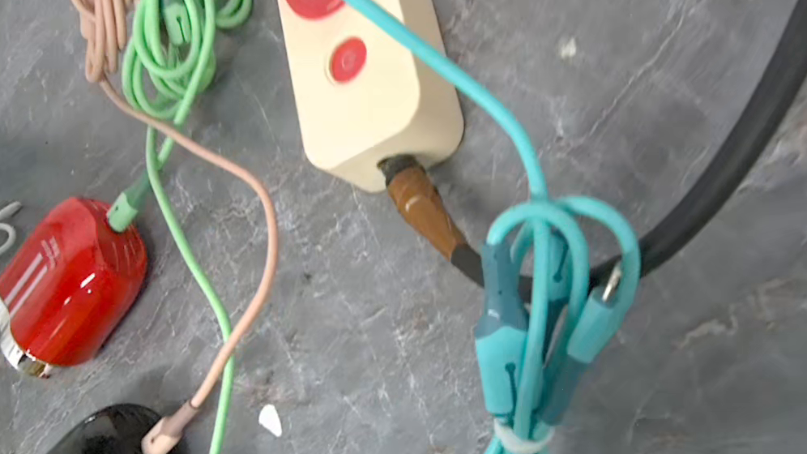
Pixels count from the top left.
Query: Planning a pinch grasp: is the red shaver at pixel [65, 292] narrower than the 8.8 cm finger gap? (Y/N)
Result: Y
Query: How much does the red shaver at pixel [65, 292] measure along its longest side? A rough figure will do.
Result: ~7 cm
Query: How far into the scene is the red shaver at pixel [65, 292], counting from the camera? A rough figure will do.
Result: ~23 cm
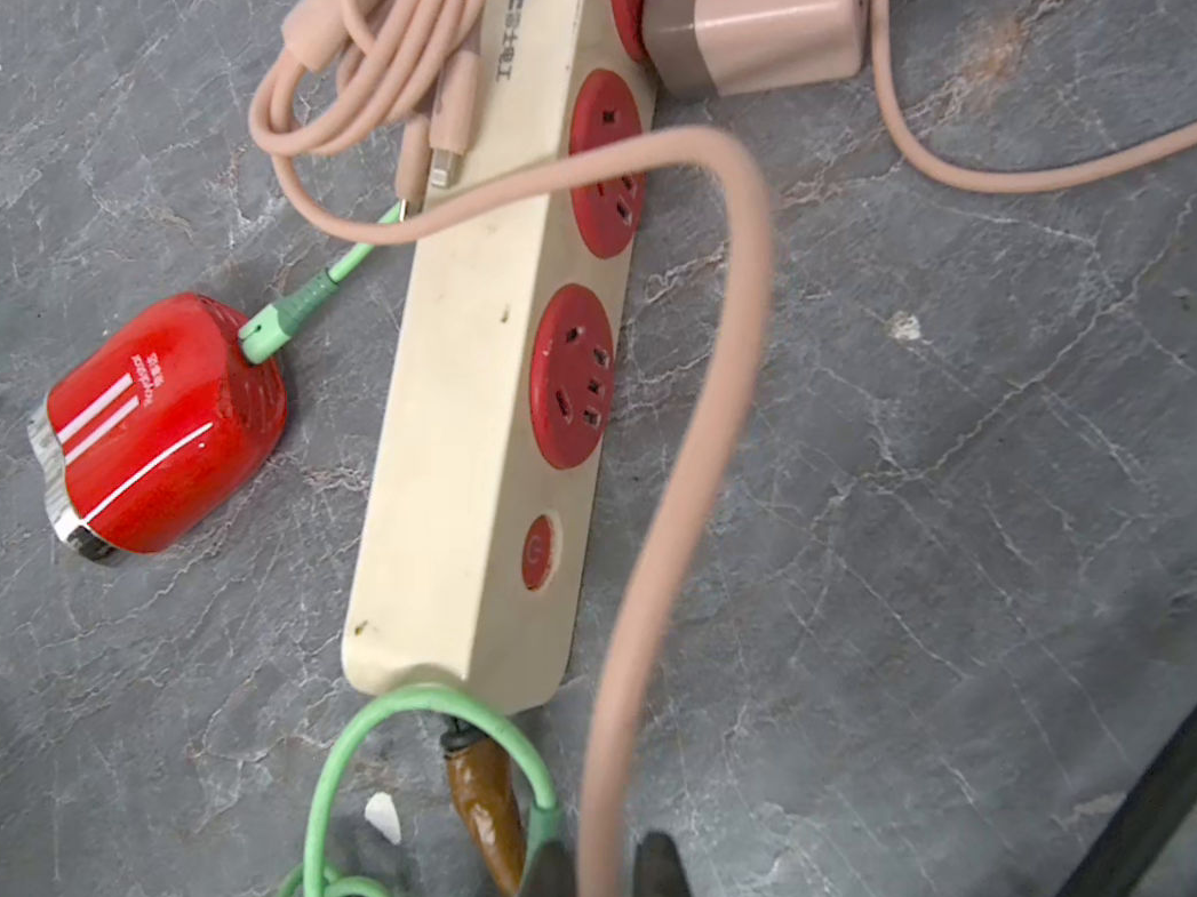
Query: How far into the scene is the beige power strip, counting from the camera? A rough figure will do.
Result: ~14 cm
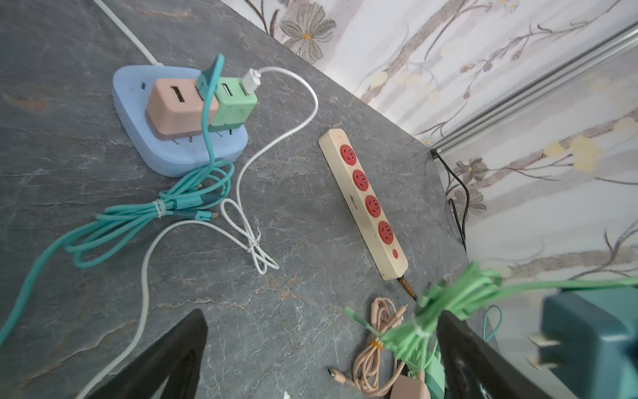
Query: How far into the scene is the beige power strip, counting from the camera? A rough figure will do.
Result: ~35 cm
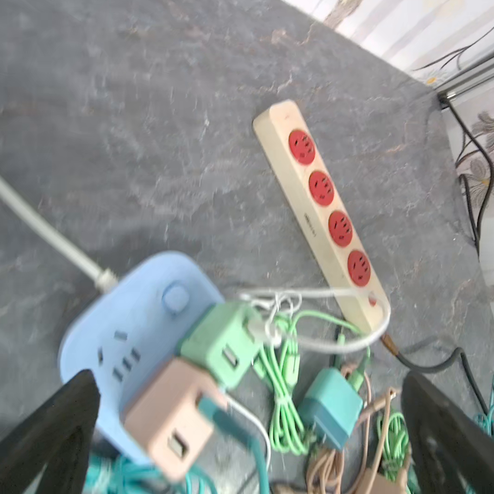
Query: How far into the scene is the green adapter at pixel [218, 346], counting from the camera? A rough figure will do.
Result: ~16 cm
